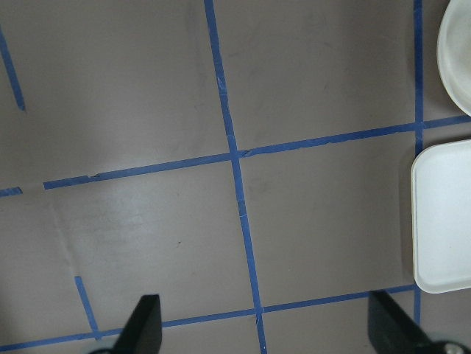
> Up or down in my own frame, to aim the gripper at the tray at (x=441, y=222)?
down
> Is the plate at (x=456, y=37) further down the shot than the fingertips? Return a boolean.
false
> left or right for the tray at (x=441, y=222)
right
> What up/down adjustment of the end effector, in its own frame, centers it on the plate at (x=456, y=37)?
19.9 cm up
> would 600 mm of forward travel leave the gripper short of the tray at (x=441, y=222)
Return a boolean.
false
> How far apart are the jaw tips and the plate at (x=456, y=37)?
40.7 cm
